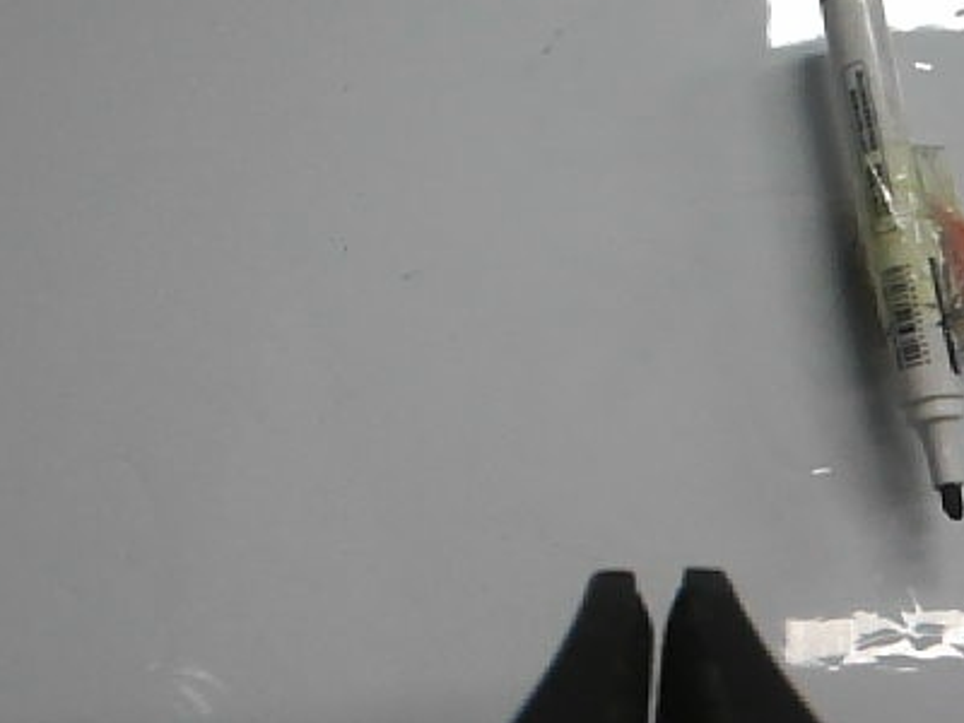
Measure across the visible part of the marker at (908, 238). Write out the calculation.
Real size ≈ 1.9 cm
Edge pixels: (863, 247), (942, 233)
Size in the image = √((942 - 863)² + (247 - 233)²) = 80 px
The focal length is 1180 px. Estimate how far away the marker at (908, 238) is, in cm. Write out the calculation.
Depth = focal length · real size / size in the image = 1180 · 1.9 / 80 = 28.0 cm
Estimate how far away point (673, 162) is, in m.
0.311
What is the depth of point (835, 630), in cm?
27.2
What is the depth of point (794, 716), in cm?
8.7
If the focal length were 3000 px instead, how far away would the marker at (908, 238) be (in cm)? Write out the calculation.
Depth = focal length · real size / size in the image = 3000 · 1.9 / 80 = 71.2 cm
